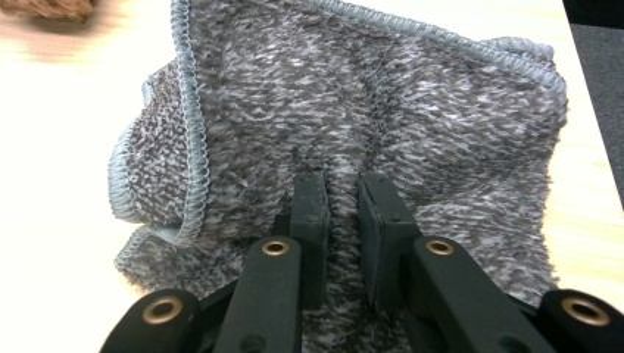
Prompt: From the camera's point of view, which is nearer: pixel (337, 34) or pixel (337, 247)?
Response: pixel (337, 247)

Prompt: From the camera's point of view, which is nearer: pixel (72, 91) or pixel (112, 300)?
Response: pixel (112, 300)

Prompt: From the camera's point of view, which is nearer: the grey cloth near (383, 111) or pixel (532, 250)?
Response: pixel (532, 250)

